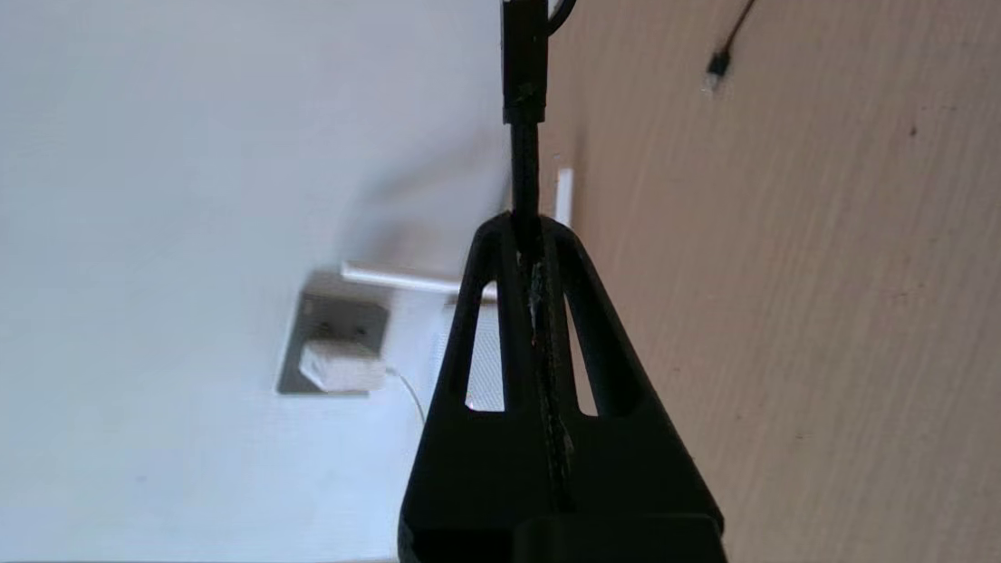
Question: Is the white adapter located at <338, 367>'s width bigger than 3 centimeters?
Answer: Yep.

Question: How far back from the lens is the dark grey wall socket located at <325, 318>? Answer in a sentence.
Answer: The range from the camera to the dark grey wall socket located at <325, 318> is 0.502 meters.

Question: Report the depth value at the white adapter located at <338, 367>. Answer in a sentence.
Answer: Looking through the camera, the white adapter located at <338, 367> is about 0.489 meters away.

